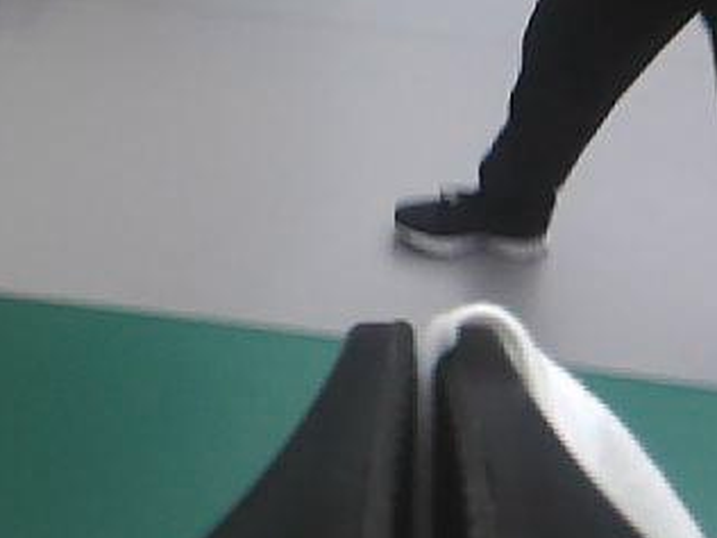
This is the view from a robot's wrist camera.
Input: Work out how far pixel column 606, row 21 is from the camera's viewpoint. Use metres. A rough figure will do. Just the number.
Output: 1.47
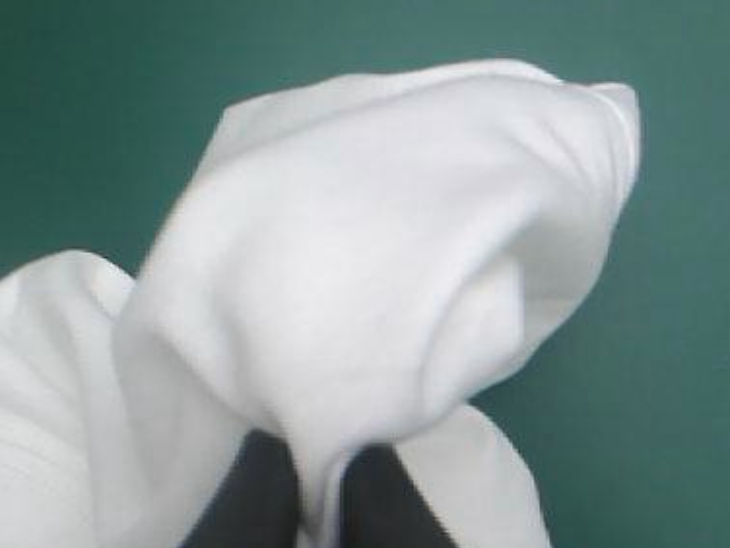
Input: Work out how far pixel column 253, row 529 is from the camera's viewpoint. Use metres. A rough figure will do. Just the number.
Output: 0.09
